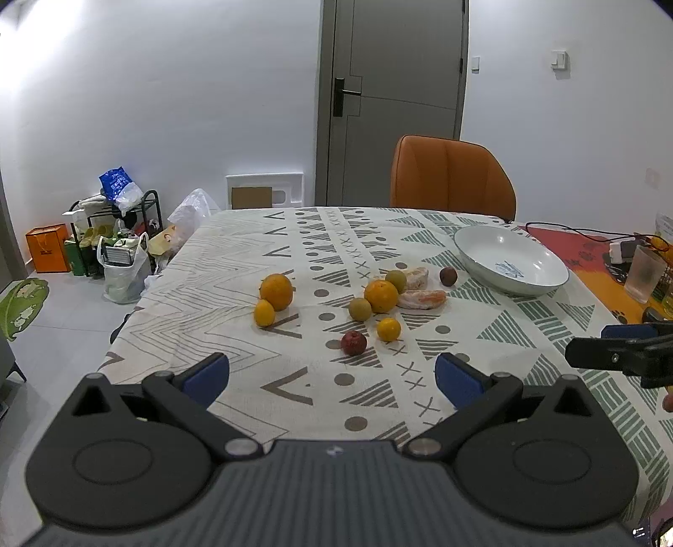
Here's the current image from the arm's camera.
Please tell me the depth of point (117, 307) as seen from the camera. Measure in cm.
about 146.3 centimeters
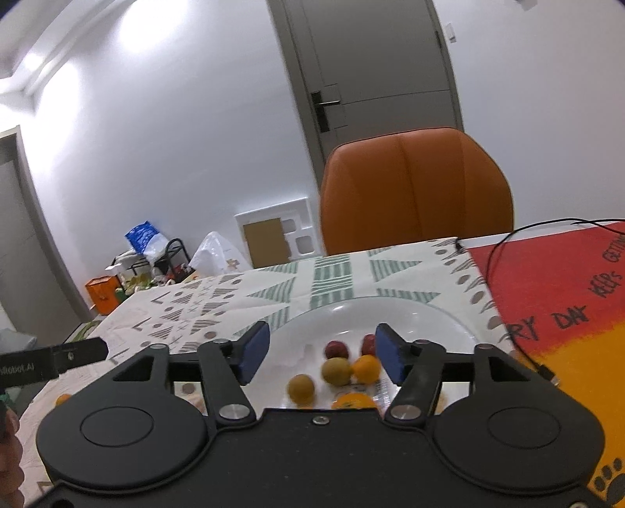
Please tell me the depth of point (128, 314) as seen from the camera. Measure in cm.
about 48.0 centimeters
